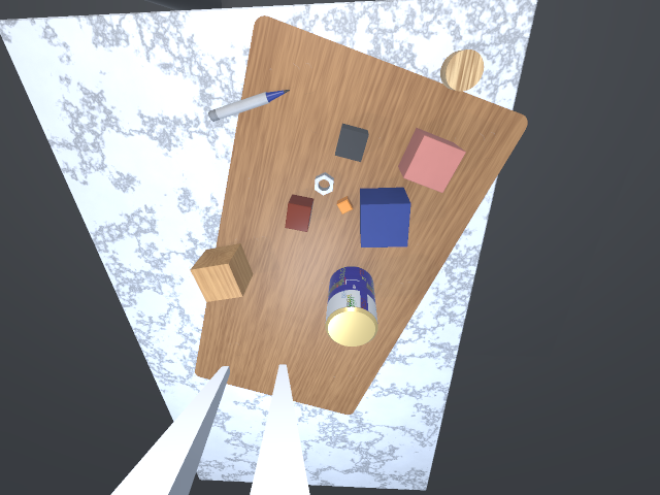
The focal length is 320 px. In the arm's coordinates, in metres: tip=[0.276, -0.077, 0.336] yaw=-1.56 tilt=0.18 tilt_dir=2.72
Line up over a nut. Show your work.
Nut: pixel (320, 188)
Spot straight below the gripper: (319, 164)
Gap right in the picture ≈ 0.000 m
Gap up in the picture ≈ -0.032 m
Picture right, in the arm's axes = (cos(yaw), sin(yaw)) = (cos(-1.56), sin(-1.56)) = (0.011, -1.000)
Picture up, in the arm's axes = (-sin(yaw), cos(yaw)) = (1.000, 0.011)
Move = gap right × picture right + gap up × picture up = 0.000 × (0.011, -1.000) + (-0.032) × (1.000, 0.011) = (-0.032, 0.000) m
Target = tip + move = (0.276, -0.077) + (-0.032, 0.000) = (0.244, -0.077) m
Distance to move = √((-0.032)² + 0.000²) = 0.032 m
Already lined up (within 0.02 m)? 0.032 ≥ 0.02, so no
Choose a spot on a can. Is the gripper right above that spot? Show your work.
Can: pixel (352, 307)
Spot straight below the gripper: (319, 164)
Gap right in the picture ≈ 0.045 m
Gap up in the picture ≈ -0.166 m
Picture right, in the arm's axes = (cos(yaw), sin(yaw)) = (cos(-1.56), sin(-1.56)) = (0.011, -1.000)
Picture up, in the arm's axes = (-sin(yaw), cos(yaw)) = (1.000, 0.011)
Move = gap right × picture right + gap up × picture up = 0.045 × (0.011, -1.000) + (-0.166) × (1.000, 0.011) = (-0.166, -0.047) m
Target = tip + move = (0.276, -0.077) + (-0.166, -0.047) = (0.110, -0.124) m
Distance to move = √((-0.166)² + (-0.047)²) = 0.173 m
Lined up (within 0.02 m)? 0.173 ≥ 0.02, so no
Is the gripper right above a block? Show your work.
Block: pixel (344, 204)
Spot straight below the gripper: (319, 164)
Gap right in the picture ≈ 0.035 m
Gap up in the picture ≈ -0.053 m
Picture right, in the arm's axes = (cos(yaw), sin(yaw)) = (cos(-1.56), sin(-1.56)) = (0.011, -1.000)
Picture up, in the arm's axes = (-sin(yaw), cos(yaw)) = (1.000, 0.011)
Move = gap right × picture right + gap up × picture up = 0.035 × (0.011, -1.000) + (-0.053) × (1.000, 0.011) = (-0.053, -0.036) m
Target = tip + move = (0.276, -0.077) + (-0.053, -0.036) = (0.223, -0.113) m
Distance to move = √((-0.053)² + (-0.036)²) = 0.064 m
Lined up (within 0.02 m)? 0.064 ≥ 0.02, so no
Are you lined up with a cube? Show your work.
Cube: pixel (352, 142)
Spot straight below the gripper: (319, 164)
Gap right in the picture ≈ 0.044 m
Gap up in the picture ≈ 0.035 m
Picture right, in the arm's axes = (cos(yaw), sin(yaw)) = (cos(-1.56), sin(-1.56)) = (0.011, -1.000)
Picture up, in the arm's axes = (-sin(yaw), cos(yaw)) = (1.000, 0.011)
Move = gap right × picture right + gap up × picture up = 0.044 × (0.011, -1.000) + 0.035 × (1.000, 0.011) = (0.035, -0.044) m
Target = tip + move = (0.276, -0.077) + (0.035, -0.044) = (0.311, -0.121) m
Distance to move = √(0.035² + (-0.044)²) = 0.056 m
Lined up (within 0.02 m)? 0.056 ≥ 0.02, so no
